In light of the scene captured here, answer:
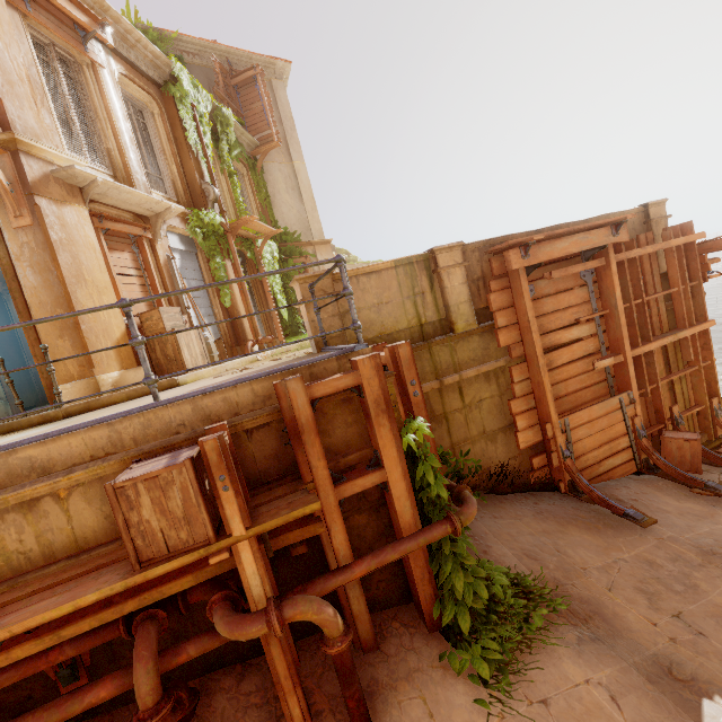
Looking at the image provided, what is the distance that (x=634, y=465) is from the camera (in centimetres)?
702

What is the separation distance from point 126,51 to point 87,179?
550 cm

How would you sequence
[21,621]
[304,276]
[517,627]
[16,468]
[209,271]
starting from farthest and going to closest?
1. [209,271]
2. [304,276]
3. [517,627]
4. [16,468]
5. [21,621]

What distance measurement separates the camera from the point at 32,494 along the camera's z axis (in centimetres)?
288

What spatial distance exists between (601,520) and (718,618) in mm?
1757

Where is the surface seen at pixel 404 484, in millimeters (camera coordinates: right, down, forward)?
(429, 1220, 3564)

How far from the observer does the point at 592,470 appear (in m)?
6.69

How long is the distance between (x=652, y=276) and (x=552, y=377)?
340 cm

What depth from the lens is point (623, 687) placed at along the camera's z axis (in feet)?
10.5

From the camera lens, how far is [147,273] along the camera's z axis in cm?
882

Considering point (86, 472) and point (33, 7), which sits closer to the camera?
point (86, 472)

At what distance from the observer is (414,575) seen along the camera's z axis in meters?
3.62

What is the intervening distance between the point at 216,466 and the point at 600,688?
12.7 ft

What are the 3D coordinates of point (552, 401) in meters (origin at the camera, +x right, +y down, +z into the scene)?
(3.34, 0.70, 6.31)

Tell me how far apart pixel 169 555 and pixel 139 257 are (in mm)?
8248

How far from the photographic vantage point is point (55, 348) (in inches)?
249

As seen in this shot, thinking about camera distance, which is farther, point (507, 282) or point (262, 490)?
point (507, 282)

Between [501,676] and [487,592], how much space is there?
2.65 feet

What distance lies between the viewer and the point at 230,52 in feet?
51.0

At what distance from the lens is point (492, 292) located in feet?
20.5

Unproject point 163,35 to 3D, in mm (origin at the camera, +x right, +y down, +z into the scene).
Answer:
(-7580, -12460, 13820)

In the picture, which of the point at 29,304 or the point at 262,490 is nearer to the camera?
the point at 262,490

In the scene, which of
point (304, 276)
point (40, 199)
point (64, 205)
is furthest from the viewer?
point (64, 205)
